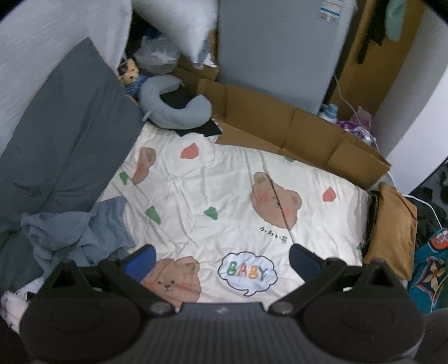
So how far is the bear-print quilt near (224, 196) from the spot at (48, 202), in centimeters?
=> about 57.9 centimeters
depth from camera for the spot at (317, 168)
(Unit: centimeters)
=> about 75.8 centimeters
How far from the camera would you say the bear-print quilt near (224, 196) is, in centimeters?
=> about 68.4 centimeters
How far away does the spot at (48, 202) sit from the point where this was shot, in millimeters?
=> about 451 millimeters
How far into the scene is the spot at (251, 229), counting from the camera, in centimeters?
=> about 62.5 centimeters
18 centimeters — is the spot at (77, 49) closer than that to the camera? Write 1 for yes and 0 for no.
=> 0
